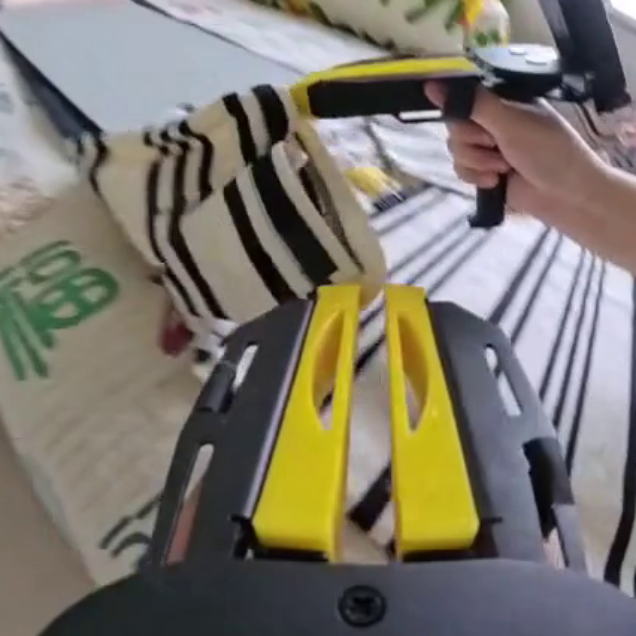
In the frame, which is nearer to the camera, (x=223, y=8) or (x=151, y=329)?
(x=151, y=329)

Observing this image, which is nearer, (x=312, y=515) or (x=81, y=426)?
(x=312, y=515)

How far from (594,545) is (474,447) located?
228mm

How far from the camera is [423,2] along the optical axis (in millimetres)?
1198

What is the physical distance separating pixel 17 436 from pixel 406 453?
27.1 cm

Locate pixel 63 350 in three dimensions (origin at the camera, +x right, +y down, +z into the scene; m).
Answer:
(-0.163, 0.023, 0.244)

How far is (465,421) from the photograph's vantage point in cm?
7.8

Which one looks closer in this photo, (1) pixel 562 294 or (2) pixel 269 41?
(1) pixel 562 294

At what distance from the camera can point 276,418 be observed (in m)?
0.083

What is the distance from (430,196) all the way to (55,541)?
48.5 cm

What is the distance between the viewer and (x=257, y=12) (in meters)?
1.255

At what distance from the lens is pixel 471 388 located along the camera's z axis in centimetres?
8.4

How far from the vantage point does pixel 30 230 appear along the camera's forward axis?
30.6cm

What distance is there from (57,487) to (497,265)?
416mm

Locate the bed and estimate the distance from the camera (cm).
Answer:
(41, 321), 25.5 cm

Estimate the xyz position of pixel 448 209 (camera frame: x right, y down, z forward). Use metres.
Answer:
(0.151, -0.125, 0.460)

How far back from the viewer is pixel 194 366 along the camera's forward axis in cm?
25.3

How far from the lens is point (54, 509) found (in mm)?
214

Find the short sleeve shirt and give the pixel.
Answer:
[247,220]
